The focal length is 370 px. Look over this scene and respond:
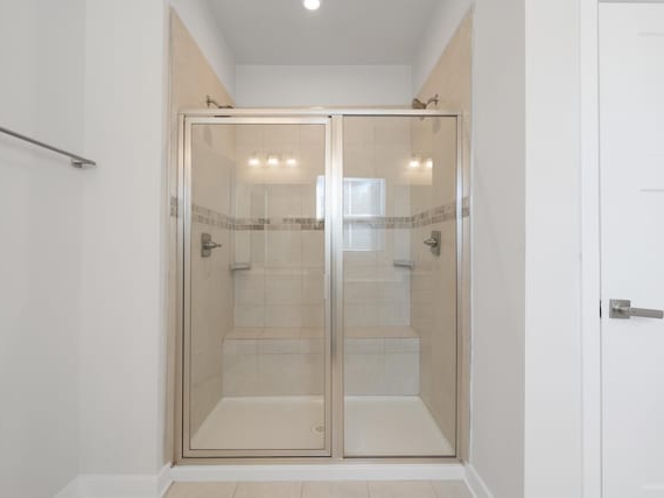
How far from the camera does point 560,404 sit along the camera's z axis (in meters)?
1.29

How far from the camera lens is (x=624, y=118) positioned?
4.36 ft

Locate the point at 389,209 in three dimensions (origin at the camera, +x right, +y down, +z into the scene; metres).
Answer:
(0.31, -0.22, 2.03)

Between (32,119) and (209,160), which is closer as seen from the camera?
(32,119)

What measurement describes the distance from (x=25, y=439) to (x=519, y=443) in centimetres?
179

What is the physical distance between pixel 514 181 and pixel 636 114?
0.47 m

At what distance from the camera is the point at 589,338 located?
1.30m

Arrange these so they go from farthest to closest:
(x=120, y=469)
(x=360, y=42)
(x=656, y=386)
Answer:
1. (x=360, y=42)
2. (x=120, y=469)
3. (x=656, y=386)

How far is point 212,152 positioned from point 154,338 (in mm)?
994

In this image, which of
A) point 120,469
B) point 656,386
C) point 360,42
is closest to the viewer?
point 656,386

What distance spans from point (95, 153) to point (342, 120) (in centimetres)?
119

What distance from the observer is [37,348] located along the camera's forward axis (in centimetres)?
141

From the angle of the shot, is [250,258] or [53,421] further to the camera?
[250,258]

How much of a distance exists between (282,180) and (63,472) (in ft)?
5.46

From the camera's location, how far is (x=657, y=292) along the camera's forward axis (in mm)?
1323

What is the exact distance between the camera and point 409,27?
271 cm

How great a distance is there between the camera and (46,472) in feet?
4.79

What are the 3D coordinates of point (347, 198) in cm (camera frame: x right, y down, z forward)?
(8, -27, 197)

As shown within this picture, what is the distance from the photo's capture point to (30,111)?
4.48ft

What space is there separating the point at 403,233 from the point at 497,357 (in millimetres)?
807

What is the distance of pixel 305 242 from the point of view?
202 cm

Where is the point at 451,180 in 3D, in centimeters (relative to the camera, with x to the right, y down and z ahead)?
(63, -36, 196)

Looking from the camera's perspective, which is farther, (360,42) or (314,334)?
(360,42)
